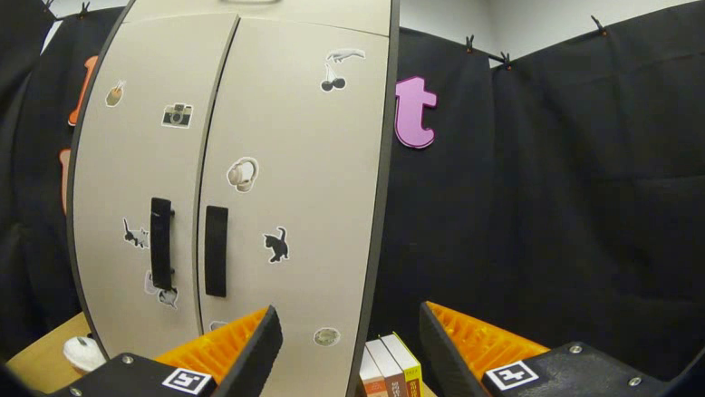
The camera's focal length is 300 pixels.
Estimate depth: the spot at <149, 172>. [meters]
0.308 m
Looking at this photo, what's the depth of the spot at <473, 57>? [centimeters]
124.5 cm
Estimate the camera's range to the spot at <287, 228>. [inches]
15.6 in
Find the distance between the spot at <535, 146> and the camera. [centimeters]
102.5 cm
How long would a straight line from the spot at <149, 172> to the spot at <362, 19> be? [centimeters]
44.4 cm
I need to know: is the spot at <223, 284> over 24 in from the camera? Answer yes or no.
no
